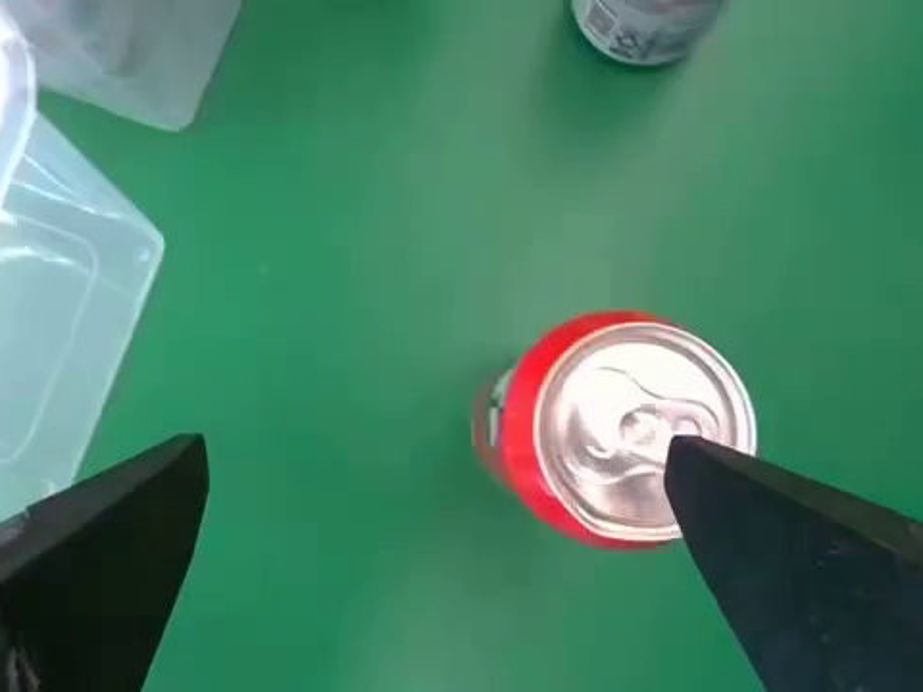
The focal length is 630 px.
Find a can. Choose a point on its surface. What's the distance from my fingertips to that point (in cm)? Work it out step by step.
Where the fingertips would meet: pixel (442, 461), depth ≈ 11.0 cm
Can: pixel (620, 383), depth ≈ 16.0 cm
Forward = object depth - fingertip depth = 16.0 - 11.0 = 5.0 cm
Right of the fingertips ≈ 5.1 cm
Down from the fingertips ≈ -1.1 cm
Straight-line distance = √(forward² + right² + down²) = √(5.0² + 5.1² + (-1.1)²) = 7.2 cm
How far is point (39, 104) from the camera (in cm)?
30.5
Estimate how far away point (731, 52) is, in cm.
29.0
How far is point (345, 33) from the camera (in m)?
0.298
